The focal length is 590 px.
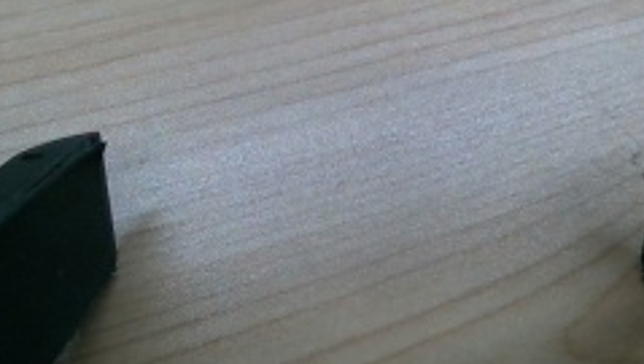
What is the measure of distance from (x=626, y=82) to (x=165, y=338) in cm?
9.7

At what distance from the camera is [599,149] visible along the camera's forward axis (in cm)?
10.8

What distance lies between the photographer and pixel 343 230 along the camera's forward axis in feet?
0.335

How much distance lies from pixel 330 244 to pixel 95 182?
4.0 centimetres

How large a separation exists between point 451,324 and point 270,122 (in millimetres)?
47

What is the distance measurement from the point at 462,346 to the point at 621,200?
0.039m

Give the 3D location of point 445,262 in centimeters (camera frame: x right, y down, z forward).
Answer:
(2.1, 1.3, 10.0)

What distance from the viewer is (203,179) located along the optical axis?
0.105 metres

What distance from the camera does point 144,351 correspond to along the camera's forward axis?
3.73 inches

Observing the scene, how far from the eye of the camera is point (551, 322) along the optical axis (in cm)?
9.6

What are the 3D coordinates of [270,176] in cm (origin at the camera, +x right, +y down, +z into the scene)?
(-0.9, -0.1, 10.6)

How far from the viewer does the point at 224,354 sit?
0.310 feet

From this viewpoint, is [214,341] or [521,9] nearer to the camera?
[214,341]

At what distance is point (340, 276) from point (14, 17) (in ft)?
0.280

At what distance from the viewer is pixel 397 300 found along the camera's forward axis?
9.8 centimetres

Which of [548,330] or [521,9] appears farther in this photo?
[521,9]

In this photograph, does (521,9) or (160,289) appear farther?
(521,9)

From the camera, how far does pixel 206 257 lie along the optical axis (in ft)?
0.328

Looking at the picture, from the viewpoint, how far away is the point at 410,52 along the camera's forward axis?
0.115 m

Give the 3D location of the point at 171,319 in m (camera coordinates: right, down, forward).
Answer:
(-0.024, 0.022, 0.096)

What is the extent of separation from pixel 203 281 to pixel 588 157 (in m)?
0.072
